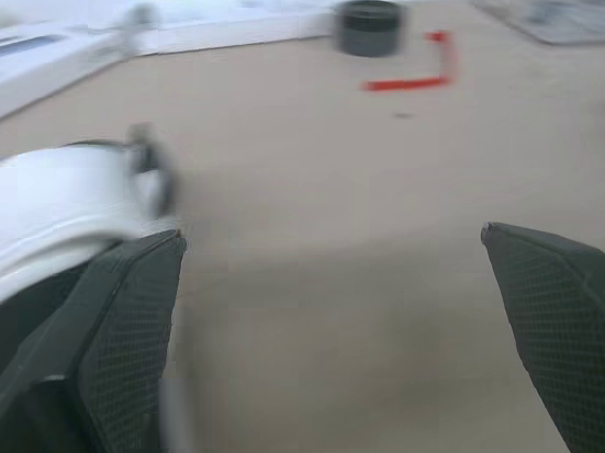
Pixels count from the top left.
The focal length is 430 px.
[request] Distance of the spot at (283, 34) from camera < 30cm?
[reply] Nope.
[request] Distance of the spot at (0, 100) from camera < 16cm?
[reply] Nope.
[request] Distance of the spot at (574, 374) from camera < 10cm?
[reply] Yep.
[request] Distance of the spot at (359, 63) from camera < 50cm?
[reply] Yep.
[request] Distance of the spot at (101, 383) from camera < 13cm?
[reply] Yep.
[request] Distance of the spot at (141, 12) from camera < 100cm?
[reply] Yep.
